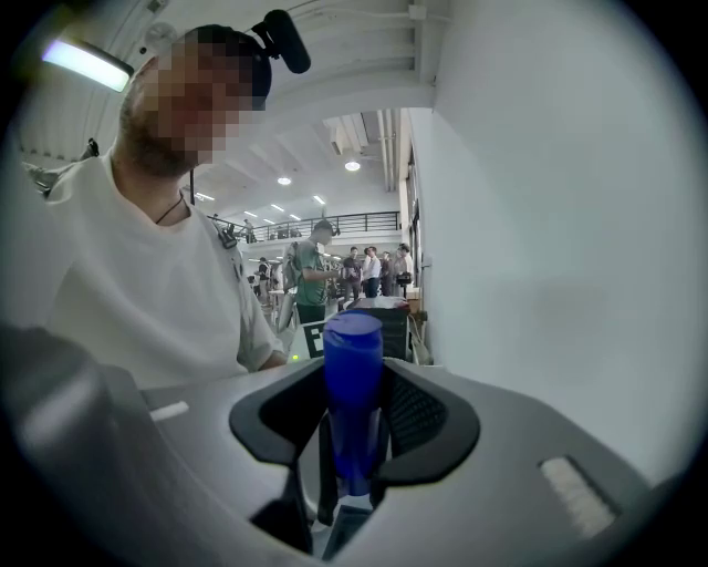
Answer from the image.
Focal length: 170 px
Seen from the camera, the point at column 267, row 219 lies further off than the point at column 438, row 245 by about 444 cm.
Seen from the camera, the point at column 362, row 179 lies further off than the point at column 448, row 155 by about 416 cm.
Seen from the camera, the point at column 503, row 322 lies further off than the point at column 276, row 373 by about 40 cm.
In this image, the depth of the point at column 242, row 215 is roughly 555 cm.
